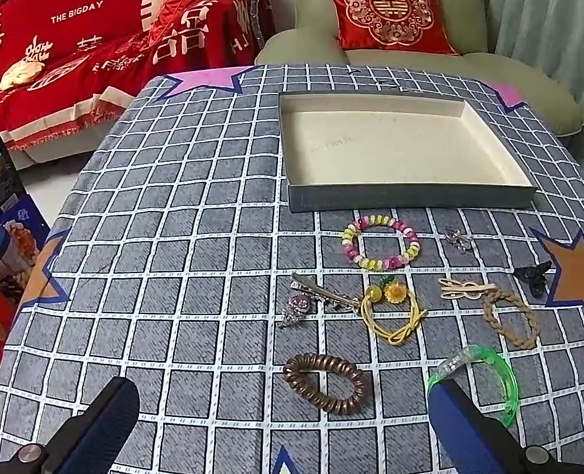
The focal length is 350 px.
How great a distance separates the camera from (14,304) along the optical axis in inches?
17.34

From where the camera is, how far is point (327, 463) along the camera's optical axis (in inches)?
7.61

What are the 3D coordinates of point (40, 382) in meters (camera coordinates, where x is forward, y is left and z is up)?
(0.222, 0.220, -0.119)

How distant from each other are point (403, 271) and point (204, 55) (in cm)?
94.0

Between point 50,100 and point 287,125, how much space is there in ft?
3.623

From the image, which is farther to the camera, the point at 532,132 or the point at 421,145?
the point at 532,132

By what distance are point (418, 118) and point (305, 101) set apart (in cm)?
16.9

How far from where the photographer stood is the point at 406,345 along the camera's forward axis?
0.249 meters

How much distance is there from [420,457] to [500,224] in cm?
26.2

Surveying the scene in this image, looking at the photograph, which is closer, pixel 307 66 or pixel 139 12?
pixel 307 66

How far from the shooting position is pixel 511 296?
272 mm

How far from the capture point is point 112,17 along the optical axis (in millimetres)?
1222

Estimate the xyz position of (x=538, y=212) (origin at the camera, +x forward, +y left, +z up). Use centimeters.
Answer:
(35.1, -30.6, 4.1)

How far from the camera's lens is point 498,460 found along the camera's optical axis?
5.8 cm

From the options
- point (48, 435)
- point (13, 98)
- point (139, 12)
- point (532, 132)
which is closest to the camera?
point (48, 435)

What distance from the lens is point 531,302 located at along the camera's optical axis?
0.881ft

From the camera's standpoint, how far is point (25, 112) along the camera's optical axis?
1006 mm

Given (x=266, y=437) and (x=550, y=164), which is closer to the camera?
(x=266, y=437)

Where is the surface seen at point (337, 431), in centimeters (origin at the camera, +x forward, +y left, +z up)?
(20.8, -3.2, -13.2)

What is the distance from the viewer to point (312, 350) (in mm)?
250

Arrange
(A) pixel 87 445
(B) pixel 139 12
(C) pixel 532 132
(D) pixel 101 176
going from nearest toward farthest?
(A) pixel 87 445 → (D) pixel 101 176 → (C) pixel 532 132 → (B) pixel 139 12

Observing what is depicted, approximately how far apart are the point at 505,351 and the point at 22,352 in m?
0.435

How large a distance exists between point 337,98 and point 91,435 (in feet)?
1.593
